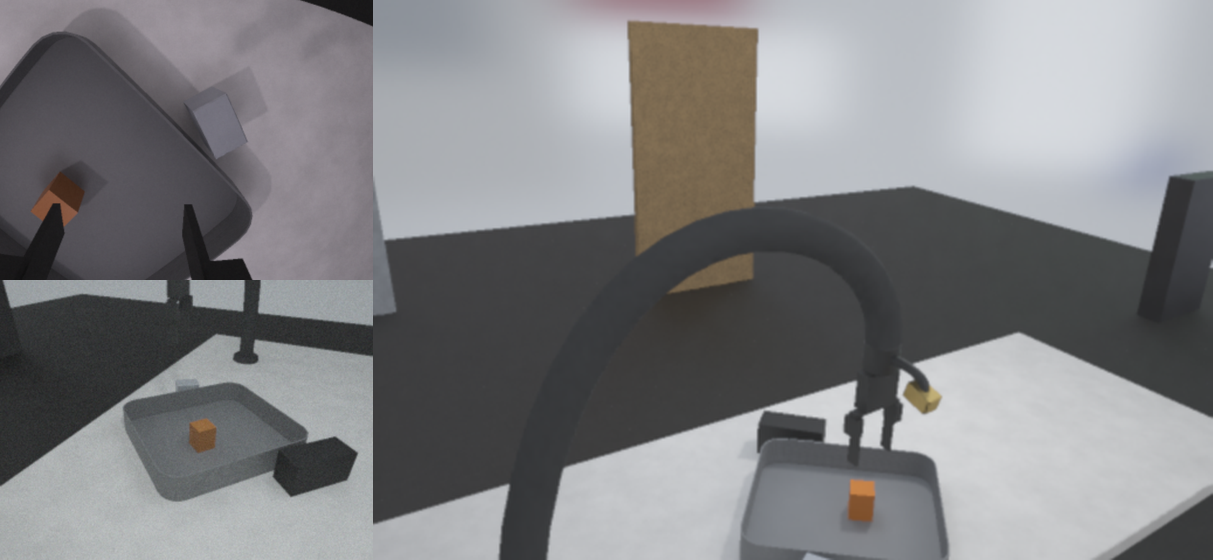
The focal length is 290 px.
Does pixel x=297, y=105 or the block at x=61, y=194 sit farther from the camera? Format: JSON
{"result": "pixel x=297, y=105"}

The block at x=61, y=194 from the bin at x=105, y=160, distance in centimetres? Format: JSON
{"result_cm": 6.7}

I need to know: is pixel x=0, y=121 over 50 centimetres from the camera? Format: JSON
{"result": false}

